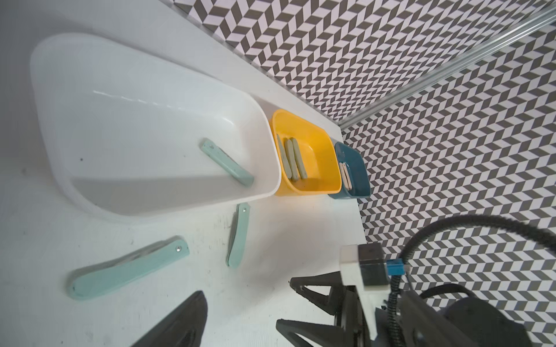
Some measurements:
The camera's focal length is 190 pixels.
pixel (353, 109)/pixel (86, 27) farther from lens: pixel (353, 109)
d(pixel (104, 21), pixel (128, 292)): 12.4 inches
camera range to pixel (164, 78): 9.6 inches
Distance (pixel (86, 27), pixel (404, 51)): 27.0 inches
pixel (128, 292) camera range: 8.0 inches
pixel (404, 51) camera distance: 22.2 inches
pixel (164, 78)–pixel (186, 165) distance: 4.2 inches
